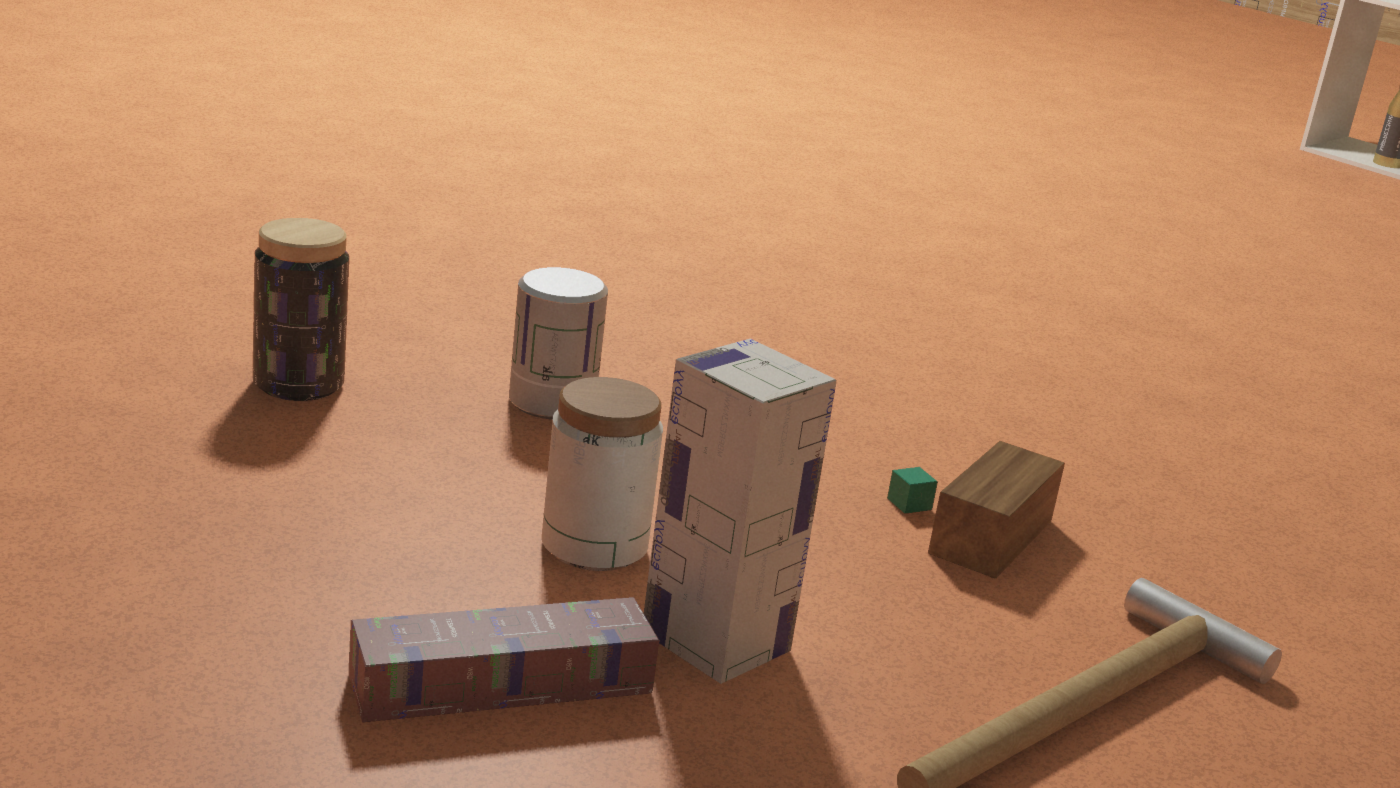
Say which is more distant from the camera: the can at <555, 336> or the jar at <602, 473>.
=> can
From the camera, how far is the hammer at <1098, 685> in m?
=> 1.081
is point <637, 320> further away than 2m from cam
(Y/N)
=> N
